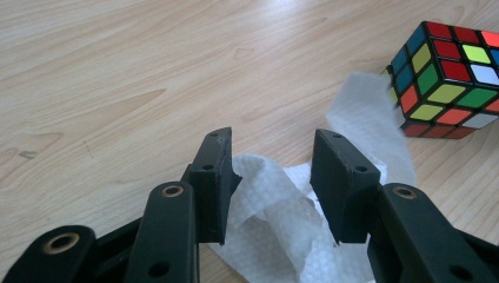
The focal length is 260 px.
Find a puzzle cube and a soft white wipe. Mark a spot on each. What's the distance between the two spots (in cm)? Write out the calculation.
Puzzle cube: at (443, 70), depth ≈ 14.8 cm
Soft white wipe: at (279, 249), depth ≈ 13.2 cm
Difference in the image plane ≈ 13.8 cm
Depth difference = 14.8 - 13.2 = 1.6 cm
Total distance = √(difference in the image plane² + depth difference²) = √(13.8² + 1.6²) = 13.9 cm
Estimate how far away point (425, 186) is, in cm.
17.1
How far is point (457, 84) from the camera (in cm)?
14.6
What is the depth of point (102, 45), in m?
0.207
